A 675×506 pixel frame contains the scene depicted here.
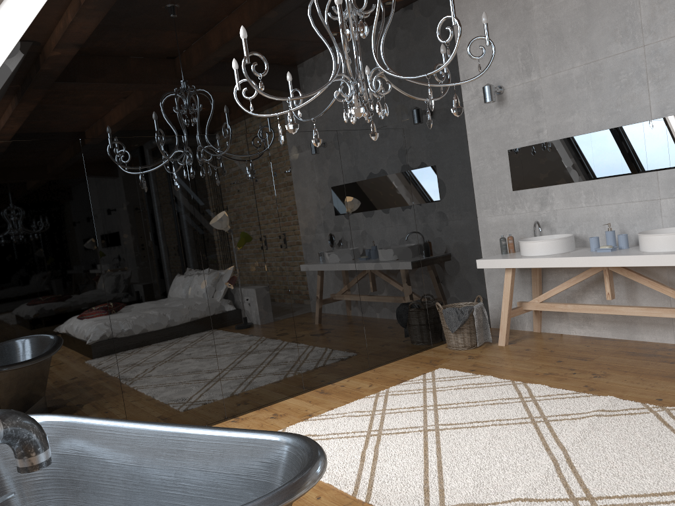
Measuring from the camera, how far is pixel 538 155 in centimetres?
510

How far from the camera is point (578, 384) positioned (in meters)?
3.84

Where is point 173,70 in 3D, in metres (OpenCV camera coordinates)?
(-1.11, -1.24, 3.95)

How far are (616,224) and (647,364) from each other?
3.82 ft

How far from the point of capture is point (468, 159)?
18.7ft

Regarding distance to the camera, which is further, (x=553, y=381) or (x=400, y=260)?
(x=400, y=260)

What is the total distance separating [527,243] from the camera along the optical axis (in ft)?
15.7

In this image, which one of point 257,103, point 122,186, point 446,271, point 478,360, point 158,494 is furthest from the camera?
point 446,271

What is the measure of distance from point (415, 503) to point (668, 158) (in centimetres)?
321

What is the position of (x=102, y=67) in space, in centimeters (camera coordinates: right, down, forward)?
(-148, -117, 367)

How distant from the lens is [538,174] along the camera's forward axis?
16.8ft

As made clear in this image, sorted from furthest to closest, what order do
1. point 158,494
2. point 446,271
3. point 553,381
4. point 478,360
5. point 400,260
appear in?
point 446,271 > point 400,260 > point 478,360 > point 553,381 > point 158,494

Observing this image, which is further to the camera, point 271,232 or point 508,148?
point 508,148

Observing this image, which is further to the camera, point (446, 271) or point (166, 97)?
point (446, 271)

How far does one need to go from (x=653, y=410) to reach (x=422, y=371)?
177cm

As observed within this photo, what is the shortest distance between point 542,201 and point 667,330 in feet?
4.70

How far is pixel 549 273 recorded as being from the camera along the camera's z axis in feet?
17.0

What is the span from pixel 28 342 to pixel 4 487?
1079 millimetres

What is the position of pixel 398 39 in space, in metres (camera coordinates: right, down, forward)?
(0.54, -1.90, 5.19)

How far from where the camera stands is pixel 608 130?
180 inches

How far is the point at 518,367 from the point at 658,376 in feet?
3.09

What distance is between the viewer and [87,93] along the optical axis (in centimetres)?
362

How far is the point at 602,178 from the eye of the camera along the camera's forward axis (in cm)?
467
